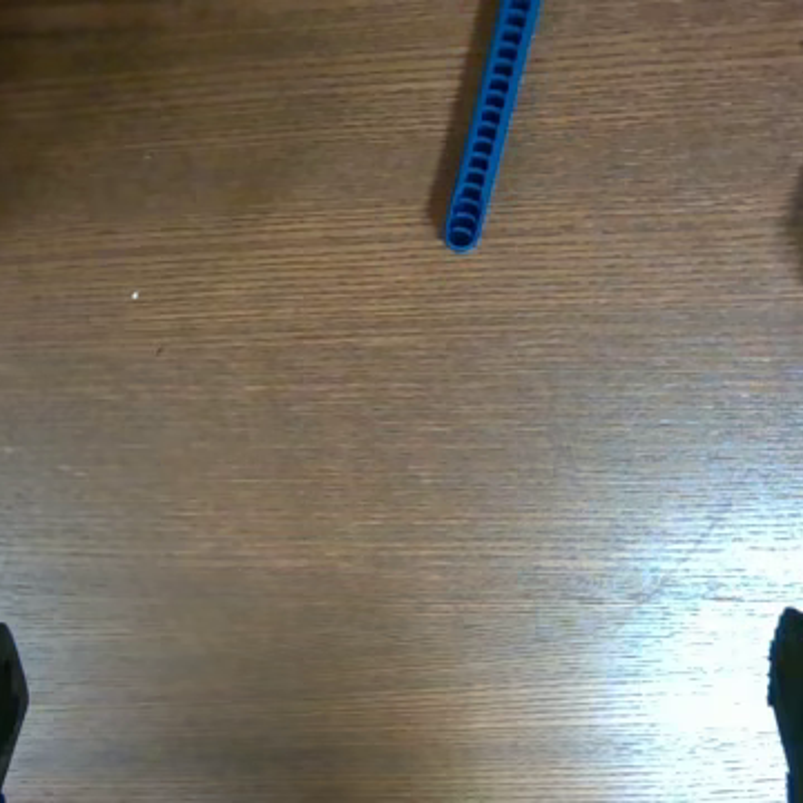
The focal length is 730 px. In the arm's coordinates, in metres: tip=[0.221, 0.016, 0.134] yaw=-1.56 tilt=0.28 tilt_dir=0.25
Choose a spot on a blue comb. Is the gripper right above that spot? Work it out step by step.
Blue comb: pixel (505, 63)
Going straight down, the gripper lands at: (400, 435)
Gap right in the picture ≈ 0.030 m
Gap up in the picture ≈ 0.113 m
Picture right, in the arm's axes = (cos(yaw), sin(yaw)) = (cos(-1.56), sin(-1.56)) = (0.011, -1.000)
Picture up, in the arm's axes = (-sin(yaw), cos(yaw)) = (1.000, 0.011)
Move = gap right * picture right + gap up * picture up = 0.030 * (0.011, -1.000) + 0.113 * (1.000, 0.011) = (0.113, -0.029) m
Target = tip + move = (0.221, 0.016) + (0.113, -0.029) = (0.334, -0.013) m
Length of the move = sqrt(0.113^2 + (-0.029)^2) = 0.117 m
Lined up (within 0.02 m)? 0.117 >= 0.02, so no
